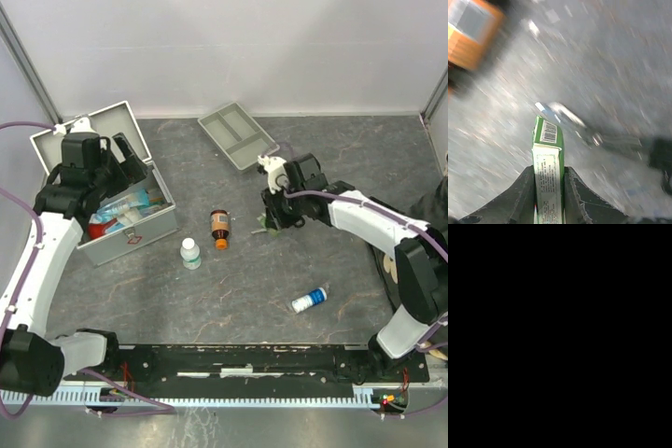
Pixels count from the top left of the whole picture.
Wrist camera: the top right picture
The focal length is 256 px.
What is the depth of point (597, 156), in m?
0.216
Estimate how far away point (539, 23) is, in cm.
20.4
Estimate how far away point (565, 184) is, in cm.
11.8
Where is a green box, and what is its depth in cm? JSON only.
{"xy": [546, 148], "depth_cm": 12.6}
